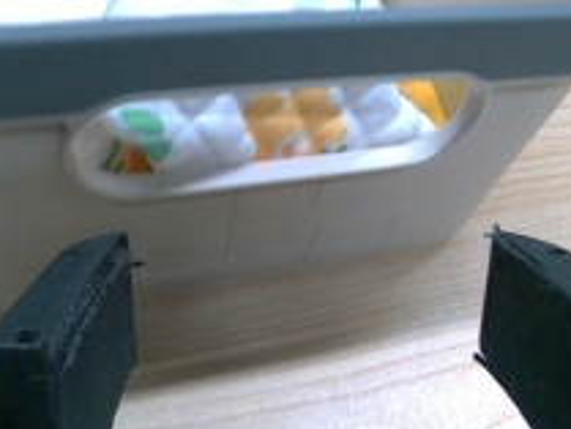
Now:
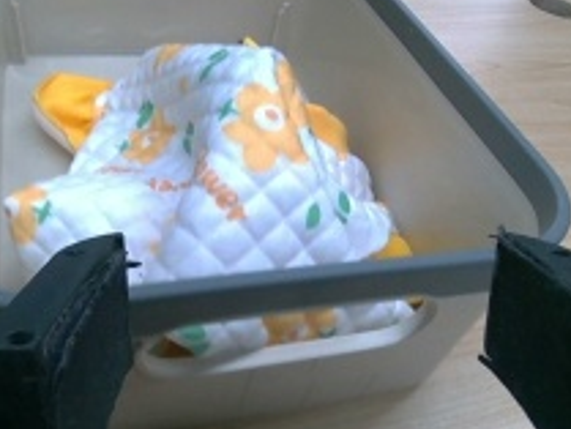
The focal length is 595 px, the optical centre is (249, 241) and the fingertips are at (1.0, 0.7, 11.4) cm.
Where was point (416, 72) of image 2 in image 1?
out of view
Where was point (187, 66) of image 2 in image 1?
out of view
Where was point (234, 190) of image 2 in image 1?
out of view
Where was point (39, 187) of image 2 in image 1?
out of view
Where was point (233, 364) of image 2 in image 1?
[210, 182]
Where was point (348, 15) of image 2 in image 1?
out of view
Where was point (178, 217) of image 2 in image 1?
out of view
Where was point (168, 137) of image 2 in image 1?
out of view
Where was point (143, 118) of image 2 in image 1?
out of view
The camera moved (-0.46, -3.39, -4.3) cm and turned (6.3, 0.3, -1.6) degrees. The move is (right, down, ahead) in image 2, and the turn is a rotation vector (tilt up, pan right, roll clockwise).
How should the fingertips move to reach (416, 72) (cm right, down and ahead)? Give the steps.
In image 1: out of view, so can't triangulate
Depth ≈ 25.7 cm
Right of the camera = (x − centre x) × depth / focal length = (416 − 249) × 25.7 / 595 = 7.2 cm
Down from the camera = (y − centre y) × depth / focal length = (72 − 241) × 25.7 / 595 = -7.3 cm
Offset = (right, down, depth) − fingertips = (7.2, -7.3, 25.7) − (1.0, 0.7, 11.4) = (6.2, -8.0, 14.3) cm
Would the fingertips close on that exact spot? no
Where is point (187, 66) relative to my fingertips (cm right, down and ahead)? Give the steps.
In image 1: out of view, so can't triangulate
Depth ≈ 22.2 cm
Right of the camera = (x − centre x) × depth / focal length = (187 − 249) × 22.2 / 595 = -2.3 cm
Down from the camera = (y − centre y) × depth / focal length = (66 − 241) × 22.2 / 595 = -6.5 cm
Offset = (right, down, depth) − fingertips = (-2.3, -6.5, 22.2) − (1.0, 0.7, 11.4) = (-3.3, -7.2, 10.8) cm
Would the fingertips close on that exact spot? no
